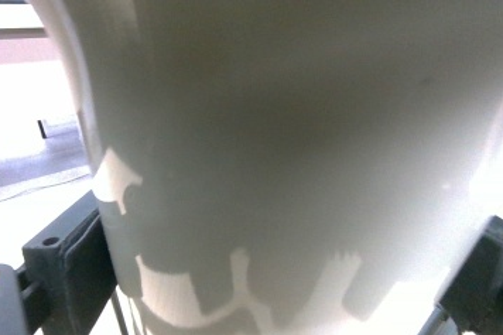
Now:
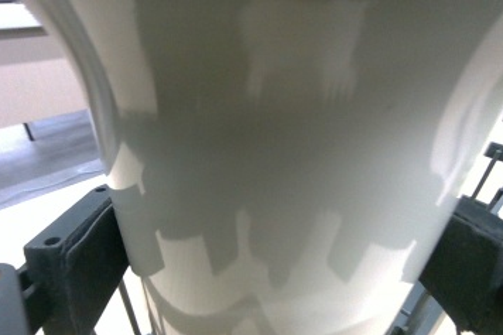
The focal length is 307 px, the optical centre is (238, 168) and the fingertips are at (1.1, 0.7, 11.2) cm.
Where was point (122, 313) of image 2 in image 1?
[113, 322]
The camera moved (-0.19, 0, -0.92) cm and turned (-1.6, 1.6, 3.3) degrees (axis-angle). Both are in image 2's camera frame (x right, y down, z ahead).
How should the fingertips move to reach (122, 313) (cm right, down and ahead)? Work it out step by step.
Same point in image 1: (113, 322)
Lens distortion: small
Corrected for the turn = (113, 322) rotated by (1.6, -1.6, -3.3) degrees = (114, 320)
Parallax in x = 114 - 122 = -8 px, too small to triangulate
Depth ≈ 20.5 cm
Right of the camera ≈ -7.9 cm
Down from the camera ≈ 9.7 cm
From the fingertips = (right, down, depth) - fingertips = (-7.9, 9.7, 20.5) - (1.1, 0.7, 11.2) = (-9.0, 9.0, 9.3) cm
Between the fingers? no
